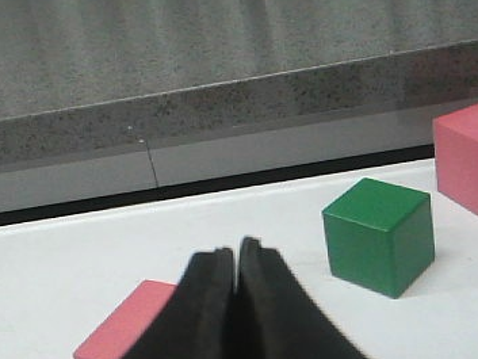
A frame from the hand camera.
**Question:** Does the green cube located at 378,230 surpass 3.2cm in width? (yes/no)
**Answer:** yes

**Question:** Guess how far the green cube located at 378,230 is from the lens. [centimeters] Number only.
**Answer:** 38.8

